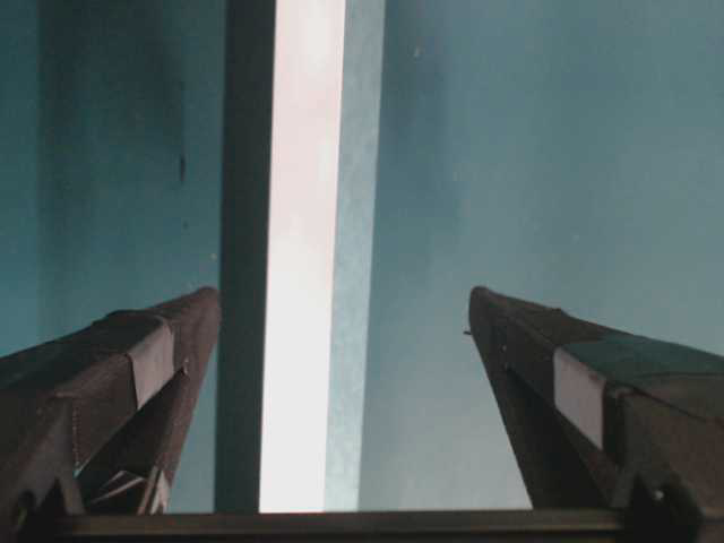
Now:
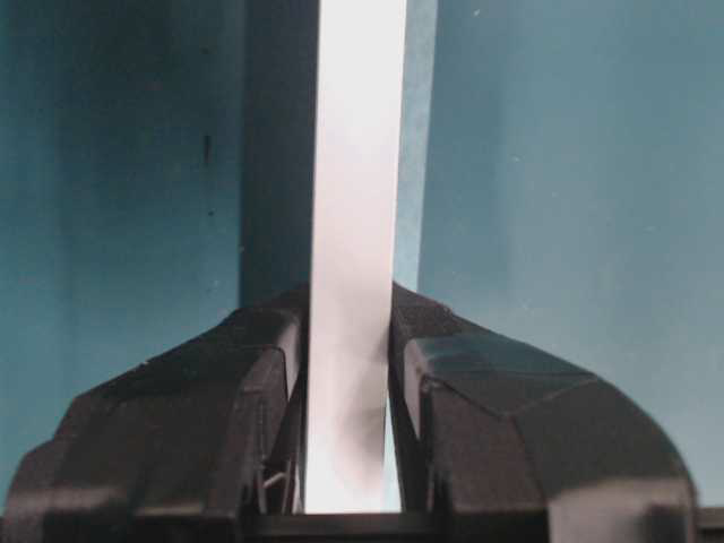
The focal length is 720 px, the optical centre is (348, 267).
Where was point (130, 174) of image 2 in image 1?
[115, 190]
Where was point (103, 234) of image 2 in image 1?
[90, 244]
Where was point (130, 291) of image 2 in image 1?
[113, 294]
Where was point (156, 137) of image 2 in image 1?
[138, 158]
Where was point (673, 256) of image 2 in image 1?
[595, 263]
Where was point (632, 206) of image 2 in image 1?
[558, 219]
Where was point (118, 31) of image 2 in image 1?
[105, 66]
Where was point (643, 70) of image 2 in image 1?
[563, 101]
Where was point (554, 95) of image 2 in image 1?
[487, 123]
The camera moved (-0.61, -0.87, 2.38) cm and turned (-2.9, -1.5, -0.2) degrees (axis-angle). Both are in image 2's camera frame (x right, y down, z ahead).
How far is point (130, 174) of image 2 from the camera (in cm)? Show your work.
In image 1: (115, 190)
Lens distortion: small
With the camera's turn undone = (115, 190) rotated by (2.9, 1.5, 0.2) degrees = (135, 153)
Shift in y = 153 - 174 = -21 px
Pixels from centre = 153 - 267 = -114 px
Depth = (focal length · move down - pixels from centre · move ahead) / shift = (720 · (-0.87) - (-114) · 2.38) / (-21) = (-626.4 - (-271.32)) / (-21) = -355.08 / (-21) = 16.9 cm
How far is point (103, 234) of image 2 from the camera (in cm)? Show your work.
In image 1: (90, 244)
Lens distortion: small
With the camera's turn undone = (90, 244) rotated by (2.9, 1.5, 0.2) degrees = (111, 207)
Shift in y = 207 - 234 = -27 px
Pixels from centre = 207 - 267 = -60 px
Depth = (focal length · move down - pixels from centre · move ahead) / shift = (720 · (-0.87) - (-60) · 2.38) / (-27) = (-626.4 - (-142.8)) / (-27) = -483.6 / (-27) = 17.9 cm
